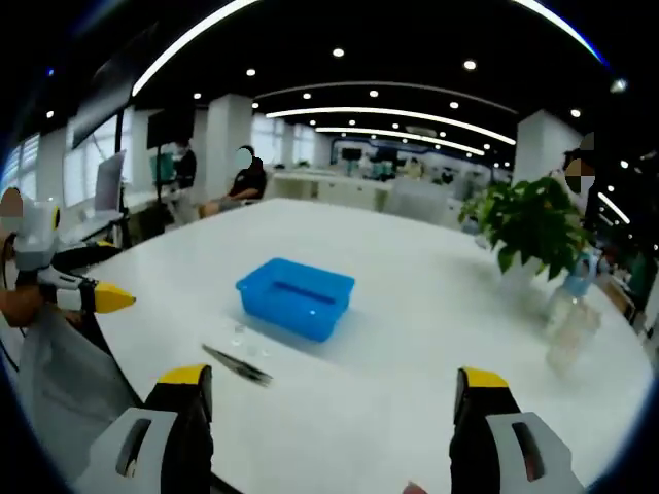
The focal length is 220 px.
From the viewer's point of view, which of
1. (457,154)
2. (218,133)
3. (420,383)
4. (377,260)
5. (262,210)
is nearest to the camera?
(420,383)

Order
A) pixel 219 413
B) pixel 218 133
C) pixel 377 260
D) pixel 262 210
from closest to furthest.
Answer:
1. pixel 219 413
2. pixel 377 260
3. pixel 262 210
4. pixel 218 133

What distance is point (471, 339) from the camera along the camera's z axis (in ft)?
0.939

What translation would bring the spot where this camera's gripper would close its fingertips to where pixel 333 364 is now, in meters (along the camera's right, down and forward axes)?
(-0.003, 0.076, 0.144)

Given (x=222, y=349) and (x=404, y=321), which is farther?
(x=404, y=321)

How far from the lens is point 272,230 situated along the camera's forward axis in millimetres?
766

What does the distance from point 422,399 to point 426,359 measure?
67mm

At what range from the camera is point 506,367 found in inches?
8.66

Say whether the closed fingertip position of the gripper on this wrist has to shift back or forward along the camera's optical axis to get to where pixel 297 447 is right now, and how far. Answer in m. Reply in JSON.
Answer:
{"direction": "forward", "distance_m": 0.037}

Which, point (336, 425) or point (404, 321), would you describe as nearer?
point (336, 425)

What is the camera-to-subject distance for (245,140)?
3.002 meters

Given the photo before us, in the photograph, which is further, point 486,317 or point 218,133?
point 218,133

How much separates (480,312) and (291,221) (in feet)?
2.376

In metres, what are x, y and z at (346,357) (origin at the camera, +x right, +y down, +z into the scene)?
(0.019, 0.133, 0.281)

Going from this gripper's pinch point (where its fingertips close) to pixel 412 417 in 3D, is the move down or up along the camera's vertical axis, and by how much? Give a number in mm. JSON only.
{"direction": "down", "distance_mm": 116}

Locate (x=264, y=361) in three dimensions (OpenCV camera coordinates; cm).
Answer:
(-9.5, 13.9, 27.1)

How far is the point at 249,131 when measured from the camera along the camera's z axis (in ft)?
9.813

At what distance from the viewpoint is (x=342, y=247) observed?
61.4cm

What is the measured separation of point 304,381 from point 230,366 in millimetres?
108

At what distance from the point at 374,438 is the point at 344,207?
3.207 ft

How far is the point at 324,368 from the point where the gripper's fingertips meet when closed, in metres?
0.159

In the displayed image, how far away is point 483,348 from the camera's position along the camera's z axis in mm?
265

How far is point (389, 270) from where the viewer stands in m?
0.494

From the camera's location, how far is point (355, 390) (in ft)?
0.760

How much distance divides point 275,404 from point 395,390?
146mm

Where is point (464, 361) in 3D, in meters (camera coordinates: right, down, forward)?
(0.192, 0.145, 0.250)

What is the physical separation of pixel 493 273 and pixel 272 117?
4616mm
